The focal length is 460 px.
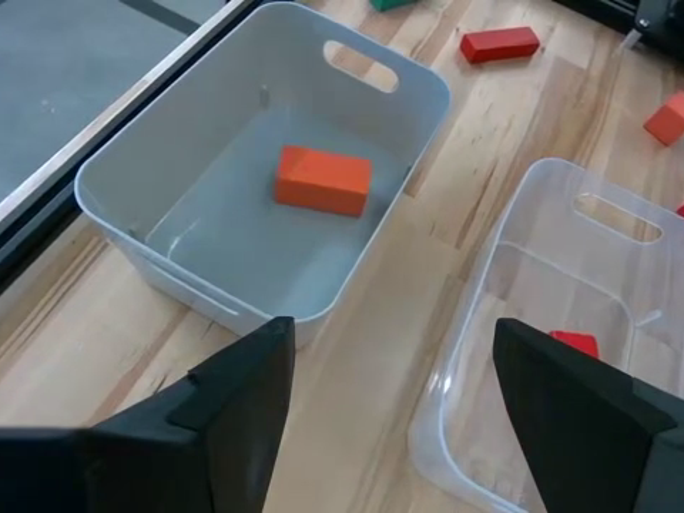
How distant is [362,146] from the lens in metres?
0.361

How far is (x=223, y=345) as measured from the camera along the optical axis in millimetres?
277

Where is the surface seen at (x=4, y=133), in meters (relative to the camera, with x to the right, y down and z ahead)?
(-0.932, -0.341, 1.309)

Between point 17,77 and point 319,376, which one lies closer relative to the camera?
point 319,376

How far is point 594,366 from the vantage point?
0.078 m

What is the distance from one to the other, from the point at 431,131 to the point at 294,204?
0.105 metres

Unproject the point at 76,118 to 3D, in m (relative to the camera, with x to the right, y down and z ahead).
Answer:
(-0.769, -0.399, 1.364)

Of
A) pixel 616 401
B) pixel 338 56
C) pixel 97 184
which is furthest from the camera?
pixel 338 56

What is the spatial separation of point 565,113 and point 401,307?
10.37 inches

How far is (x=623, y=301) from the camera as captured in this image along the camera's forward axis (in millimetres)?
334

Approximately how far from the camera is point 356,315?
299mm

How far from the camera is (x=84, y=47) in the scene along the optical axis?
1.493m

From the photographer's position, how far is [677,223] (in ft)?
0.899

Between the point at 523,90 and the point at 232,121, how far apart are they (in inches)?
10.70

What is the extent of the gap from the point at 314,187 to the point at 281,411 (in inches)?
8.91

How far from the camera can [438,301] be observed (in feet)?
1.023

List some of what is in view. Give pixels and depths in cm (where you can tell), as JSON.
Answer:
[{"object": "red bar", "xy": [499, 44], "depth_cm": 43.1}, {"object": "deep red block", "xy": [573, 339]}, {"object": "grey tray", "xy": [208, 278]}, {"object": "small orange cube", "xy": [673, 117], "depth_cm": 40.7}]

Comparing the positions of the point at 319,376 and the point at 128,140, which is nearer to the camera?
the point at 128,140
